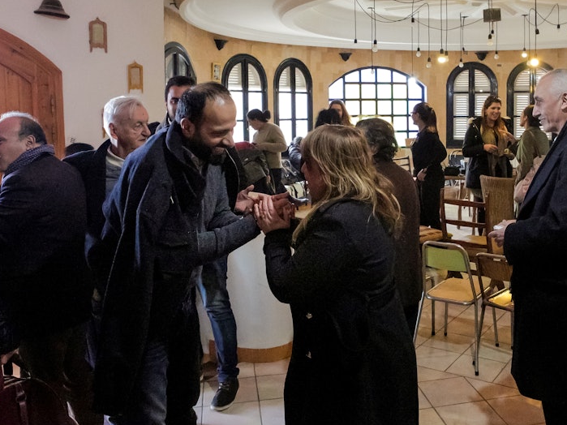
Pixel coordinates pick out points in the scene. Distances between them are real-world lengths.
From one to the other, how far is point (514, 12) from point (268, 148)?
7.13 meters

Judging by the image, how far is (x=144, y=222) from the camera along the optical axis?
185cm

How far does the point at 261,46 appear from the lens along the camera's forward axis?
41.3 feet

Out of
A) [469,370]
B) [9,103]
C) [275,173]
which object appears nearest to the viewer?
[469,370]

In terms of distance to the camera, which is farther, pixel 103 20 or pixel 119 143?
pixel 103 20

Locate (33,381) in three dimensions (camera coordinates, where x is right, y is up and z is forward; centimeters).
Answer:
(-87, -59, 217)

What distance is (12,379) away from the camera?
214 cm

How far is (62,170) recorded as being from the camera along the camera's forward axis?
2522mm

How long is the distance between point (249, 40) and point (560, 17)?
20.2 feet

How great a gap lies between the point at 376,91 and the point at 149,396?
1354cm

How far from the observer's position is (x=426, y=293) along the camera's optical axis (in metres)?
4.05

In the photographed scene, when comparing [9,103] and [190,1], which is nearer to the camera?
[9,103]

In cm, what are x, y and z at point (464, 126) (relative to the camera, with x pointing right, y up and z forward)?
(442, 209, 1518)

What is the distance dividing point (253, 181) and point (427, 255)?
4.44 ft

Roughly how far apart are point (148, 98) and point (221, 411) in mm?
3659

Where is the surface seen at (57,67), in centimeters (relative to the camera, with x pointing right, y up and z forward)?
(-193, 124, 531)

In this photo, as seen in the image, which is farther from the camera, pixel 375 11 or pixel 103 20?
pixel 375 11

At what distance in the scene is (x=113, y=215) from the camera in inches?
81.2

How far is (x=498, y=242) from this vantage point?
2.49 m

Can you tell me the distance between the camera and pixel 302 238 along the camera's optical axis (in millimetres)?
1892

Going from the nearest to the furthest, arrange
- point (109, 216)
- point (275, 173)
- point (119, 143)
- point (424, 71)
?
point (109, 216) → point (119, 143) → point (275, 173) → point (424, 71)

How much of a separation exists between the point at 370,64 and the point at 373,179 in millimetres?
13147

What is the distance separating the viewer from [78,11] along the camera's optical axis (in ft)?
17.8
